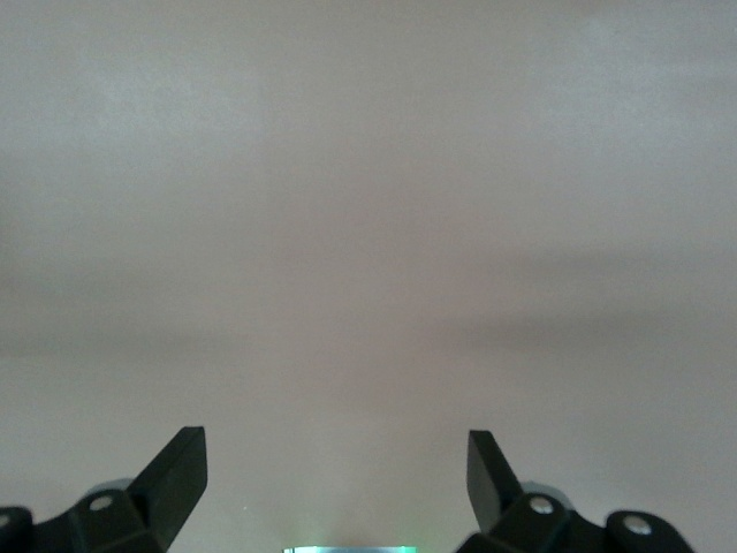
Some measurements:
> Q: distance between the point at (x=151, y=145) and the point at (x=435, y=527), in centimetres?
approx 62.7 centimetres
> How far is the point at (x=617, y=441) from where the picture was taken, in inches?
23.4 inches.
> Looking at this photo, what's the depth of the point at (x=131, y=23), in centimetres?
Somewhere near 47.4 centimetres.
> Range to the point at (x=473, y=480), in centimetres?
Somewhere near 13.7 centimetres.
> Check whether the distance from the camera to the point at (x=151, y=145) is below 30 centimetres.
No
